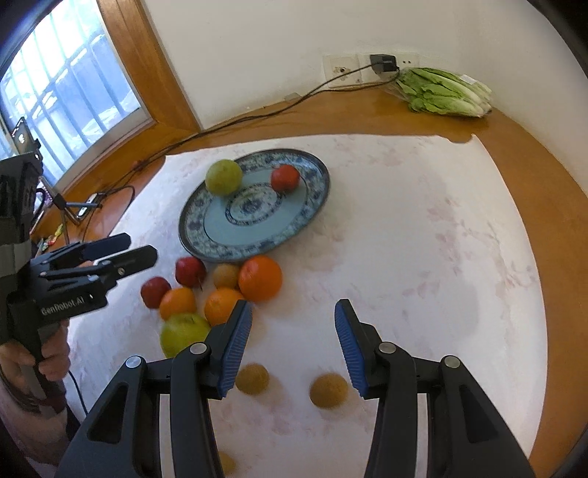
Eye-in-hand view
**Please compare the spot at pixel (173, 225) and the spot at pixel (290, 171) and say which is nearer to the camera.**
spot at pixel (290, 171)

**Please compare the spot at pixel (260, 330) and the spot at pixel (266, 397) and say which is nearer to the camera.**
spot at pixel (266, 397)

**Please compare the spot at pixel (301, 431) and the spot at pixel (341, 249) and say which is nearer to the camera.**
spot at pixel (301, 431)

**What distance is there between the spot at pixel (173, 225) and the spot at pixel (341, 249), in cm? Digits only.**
21.9

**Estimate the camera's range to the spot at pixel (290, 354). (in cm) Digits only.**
15.6

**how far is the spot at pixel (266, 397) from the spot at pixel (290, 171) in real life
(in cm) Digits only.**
20.9

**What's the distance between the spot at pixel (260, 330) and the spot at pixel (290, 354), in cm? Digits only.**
3.2

